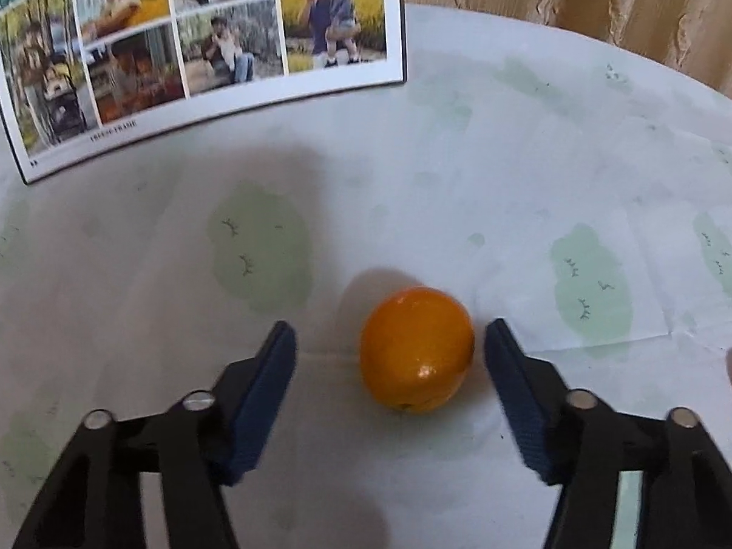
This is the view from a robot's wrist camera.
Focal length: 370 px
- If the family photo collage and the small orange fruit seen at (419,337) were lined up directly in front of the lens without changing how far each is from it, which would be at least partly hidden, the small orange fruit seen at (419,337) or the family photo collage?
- The family photo collage.
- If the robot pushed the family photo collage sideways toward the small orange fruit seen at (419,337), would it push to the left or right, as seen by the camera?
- Right.
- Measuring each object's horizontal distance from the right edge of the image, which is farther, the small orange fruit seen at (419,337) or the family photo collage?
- The family photo collage.
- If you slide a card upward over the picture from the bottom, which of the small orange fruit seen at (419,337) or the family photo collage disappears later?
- The family photo collage.
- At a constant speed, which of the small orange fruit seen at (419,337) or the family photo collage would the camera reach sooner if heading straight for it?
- The small orange fruit.
